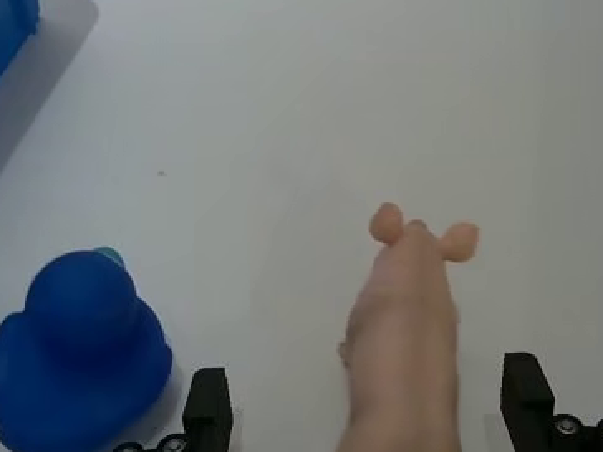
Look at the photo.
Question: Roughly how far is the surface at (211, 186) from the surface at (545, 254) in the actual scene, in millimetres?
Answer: about 130 millimeters

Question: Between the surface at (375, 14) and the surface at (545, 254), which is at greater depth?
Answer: the surface at (375, 14)

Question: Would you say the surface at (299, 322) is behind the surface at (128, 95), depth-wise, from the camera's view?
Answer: no

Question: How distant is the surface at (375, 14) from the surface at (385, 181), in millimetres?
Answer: about 104 millimeters

